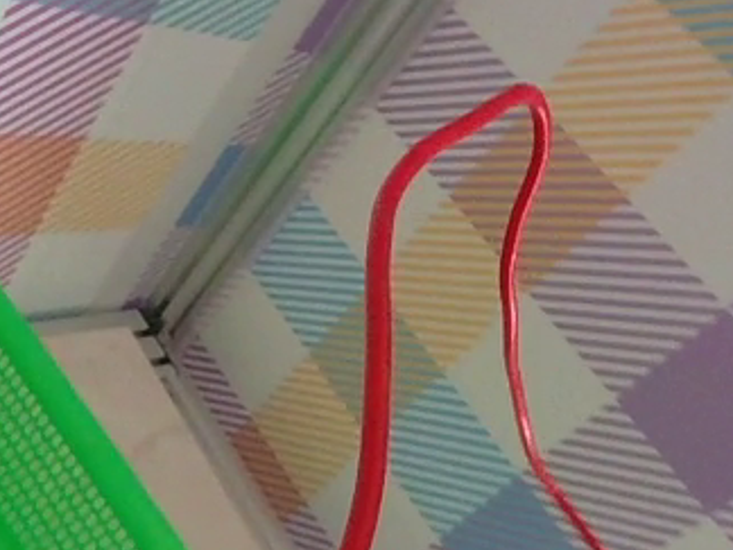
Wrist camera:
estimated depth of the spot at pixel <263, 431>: 73.7 cm
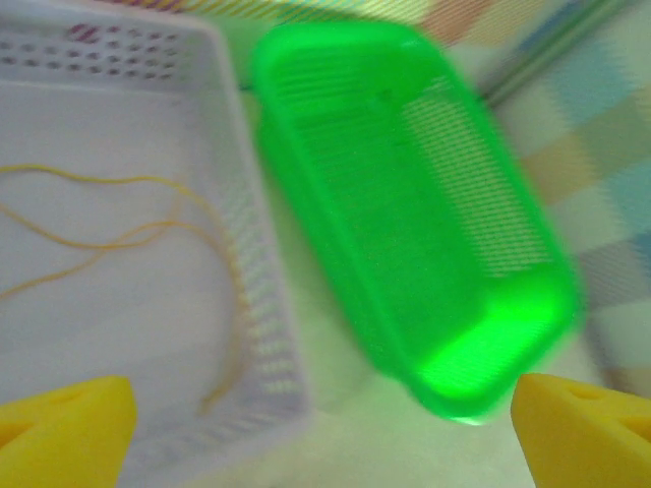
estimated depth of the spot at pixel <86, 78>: 34.7 cm
